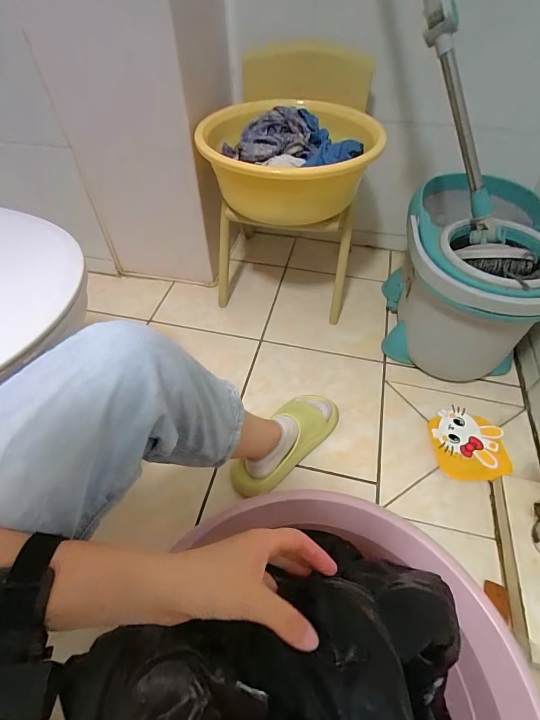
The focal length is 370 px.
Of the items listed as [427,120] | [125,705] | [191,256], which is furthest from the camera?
[191,256]

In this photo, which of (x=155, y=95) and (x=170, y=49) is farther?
(x=155, y=95)

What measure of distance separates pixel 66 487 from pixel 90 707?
9.50 inches

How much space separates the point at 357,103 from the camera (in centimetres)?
87.9

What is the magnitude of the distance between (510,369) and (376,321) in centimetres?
33.5

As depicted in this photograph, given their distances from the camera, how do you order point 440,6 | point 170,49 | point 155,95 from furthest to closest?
1. point 155,95
2. point 170,49
3. point 440,6

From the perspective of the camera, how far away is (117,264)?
106.9cm

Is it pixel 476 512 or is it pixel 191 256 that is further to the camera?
pixel 191 256

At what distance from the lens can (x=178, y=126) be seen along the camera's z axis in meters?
0.747

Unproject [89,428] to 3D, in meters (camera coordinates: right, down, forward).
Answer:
(-0.135, 0.051, 0.276)

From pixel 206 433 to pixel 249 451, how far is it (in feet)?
0.702

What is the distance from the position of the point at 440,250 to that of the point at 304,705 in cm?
70.0

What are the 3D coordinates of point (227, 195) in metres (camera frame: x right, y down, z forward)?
(-0.085, -0.330, 0.741)

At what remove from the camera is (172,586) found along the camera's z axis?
0.254m

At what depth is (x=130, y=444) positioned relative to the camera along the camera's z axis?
0.291 meters

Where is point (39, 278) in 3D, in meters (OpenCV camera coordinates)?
(-0.319, -0.113, 0.510)

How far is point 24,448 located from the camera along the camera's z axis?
267 mm

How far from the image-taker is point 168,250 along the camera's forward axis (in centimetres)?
102.1

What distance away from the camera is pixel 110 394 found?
27.7 centimetres

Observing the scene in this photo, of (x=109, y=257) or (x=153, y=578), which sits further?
(x=109, y=257)

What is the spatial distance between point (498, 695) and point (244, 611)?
0.348 metres

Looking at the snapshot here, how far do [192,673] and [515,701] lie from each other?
0.334 metres

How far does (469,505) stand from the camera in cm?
68.3
